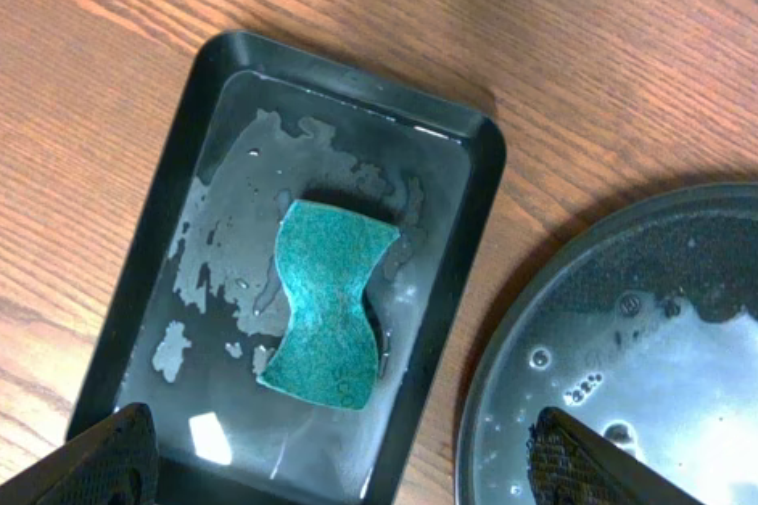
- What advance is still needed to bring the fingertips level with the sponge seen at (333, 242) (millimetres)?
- 204 millimetres
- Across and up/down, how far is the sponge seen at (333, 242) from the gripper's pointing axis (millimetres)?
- left 5 millimetres / down 58 millimetres
